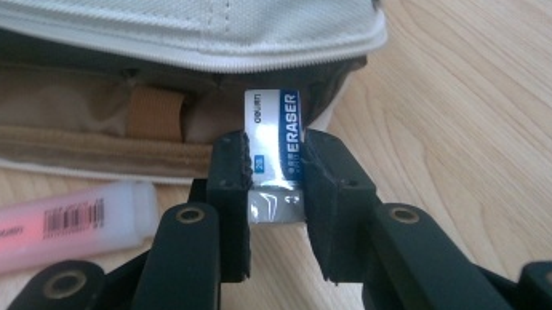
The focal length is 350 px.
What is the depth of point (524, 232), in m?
0.127
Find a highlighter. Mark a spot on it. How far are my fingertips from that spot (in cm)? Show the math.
Where the fingertips would meet: pixel (271, 158), depth: about 11.2 cm
Highlighter: pixel (95, 221), depth: about 12.6 cm
Ahead = object depth - fingertip depth = 12.6 - 11.2 = 1.4 cm
Right of the fingertips: about -6.3 cm
Down from the fingertips: about 2.4 cm
Distance = sqrt(ahead^2 + right^2 + down^2) = sqrt(1.4^2 + (-6.3)^2 + 2.4^2) = 6.9 cm
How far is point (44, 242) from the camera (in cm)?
12.5
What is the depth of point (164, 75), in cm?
15.1
